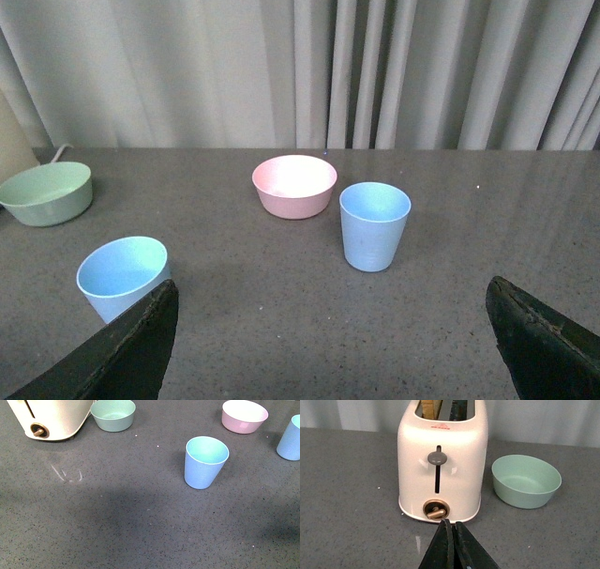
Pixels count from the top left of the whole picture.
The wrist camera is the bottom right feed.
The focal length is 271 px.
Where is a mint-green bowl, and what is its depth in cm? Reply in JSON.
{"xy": [526, 482], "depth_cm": 52.9}
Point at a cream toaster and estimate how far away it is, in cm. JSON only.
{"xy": [442, 470], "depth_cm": 35.8}
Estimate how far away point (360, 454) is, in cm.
62.4
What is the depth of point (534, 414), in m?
0.641
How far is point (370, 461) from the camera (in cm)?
59.7
